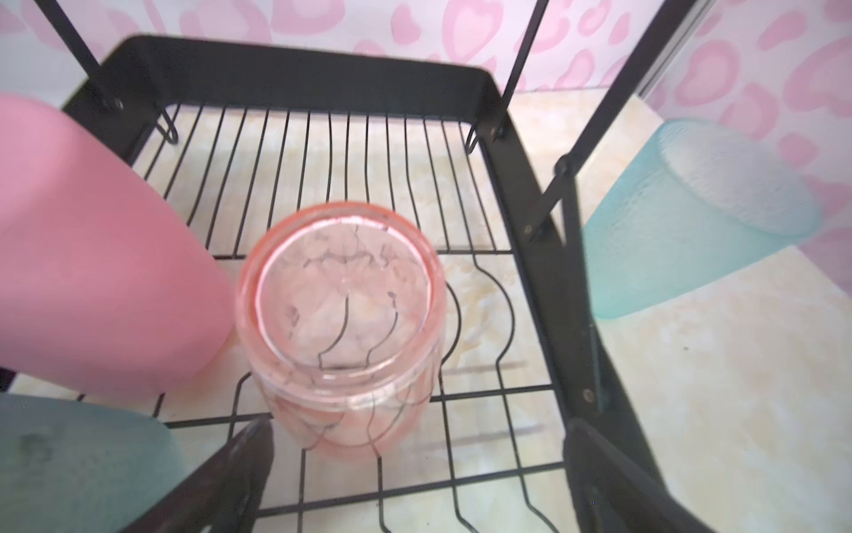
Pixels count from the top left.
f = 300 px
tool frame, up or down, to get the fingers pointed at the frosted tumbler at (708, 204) Up.
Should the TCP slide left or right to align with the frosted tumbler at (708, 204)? Right.
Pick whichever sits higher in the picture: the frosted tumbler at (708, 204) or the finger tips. The frosted tumbler at (708, 204).
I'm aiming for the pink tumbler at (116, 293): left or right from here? Left.
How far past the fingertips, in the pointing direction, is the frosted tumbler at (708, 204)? 2.6 inches.
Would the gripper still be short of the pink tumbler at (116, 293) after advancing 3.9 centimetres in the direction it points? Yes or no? No.
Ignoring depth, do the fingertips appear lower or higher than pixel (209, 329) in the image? Lower.
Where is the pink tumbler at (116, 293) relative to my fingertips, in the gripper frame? 3.9 inches left, then 1.4 inches up, then 1.1 inches forward.
